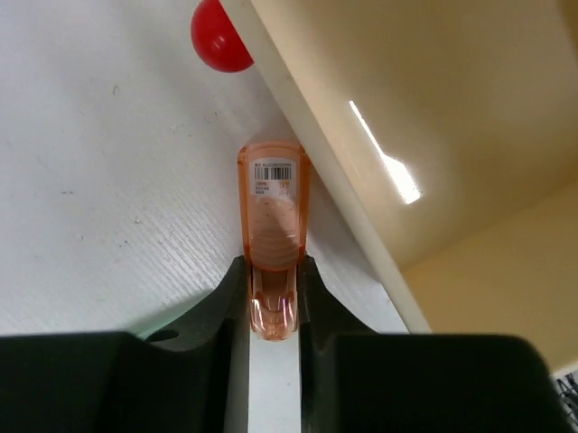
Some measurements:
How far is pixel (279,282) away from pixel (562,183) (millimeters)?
roughly 122 mm
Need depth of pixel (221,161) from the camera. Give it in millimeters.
Maybe 139 mm.
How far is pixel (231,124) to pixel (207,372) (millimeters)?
Roughly 93 mm.
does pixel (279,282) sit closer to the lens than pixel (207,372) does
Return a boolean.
False
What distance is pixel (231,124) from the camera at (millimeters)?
Looks like 135 mm.
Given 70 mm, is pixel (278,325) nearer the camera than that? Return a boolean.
False
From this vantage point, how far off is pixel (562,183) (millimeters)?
It's roughly 144 mm from the lens.
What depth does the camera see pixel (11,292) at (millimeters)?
The depth is 152 mm.
